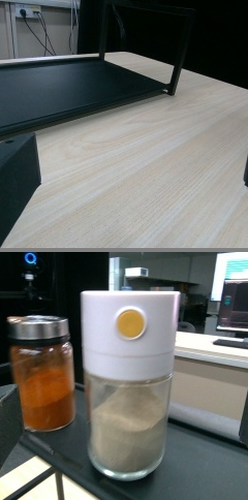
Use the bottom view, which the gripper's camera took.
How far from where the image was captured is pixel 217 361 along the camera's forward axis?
1.407m

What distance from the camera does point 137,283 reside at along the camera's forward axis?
17.698 feet

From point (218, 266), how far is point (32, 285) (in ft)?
13.762

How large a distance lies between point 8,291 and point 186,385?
122.1 cm

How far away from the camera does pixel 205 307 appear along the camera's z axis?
4.633m

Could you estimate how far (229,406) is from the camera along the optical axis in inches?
57.19

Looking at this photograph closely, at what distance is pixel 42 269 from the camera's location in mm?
1069

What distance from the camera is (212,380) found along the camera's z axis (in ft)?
4.847

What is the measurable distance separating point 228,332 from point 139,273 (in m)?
3.834

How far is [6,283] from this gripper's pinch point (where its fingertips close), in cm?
114.7

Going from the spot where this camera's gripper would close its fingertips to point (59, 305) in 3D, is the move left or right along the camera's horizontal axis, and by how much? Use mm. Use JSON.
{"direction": "left", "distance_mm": 330}

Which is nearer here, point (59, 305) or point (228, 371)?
point (59, 305)

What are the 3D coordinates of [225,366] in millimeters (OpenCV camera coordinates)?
(616, -60, 1408)

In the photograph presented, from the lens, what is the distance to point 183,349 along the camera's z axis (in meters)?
1.535

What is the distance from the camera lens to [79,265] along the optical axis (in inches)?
45.83

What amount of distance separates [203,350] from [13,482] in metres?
1.300

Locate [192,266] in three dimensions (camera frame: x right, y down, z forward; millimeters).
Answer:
(1419, -2269, 4752)

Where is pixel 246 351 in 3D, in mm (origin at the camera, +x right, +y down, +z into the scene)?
(764, -153, 1455)

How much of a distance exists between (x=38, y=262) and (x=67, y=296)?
0.688 ft

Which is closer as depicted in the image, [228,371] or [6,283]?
[6,283]

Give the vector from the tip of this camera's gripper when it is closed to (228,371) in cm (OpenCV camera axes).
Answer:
(63.2, -3.5, 129.2)

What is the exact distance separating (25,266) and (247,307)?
1506 millimetres

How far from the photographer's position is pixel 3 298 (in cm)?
99.2
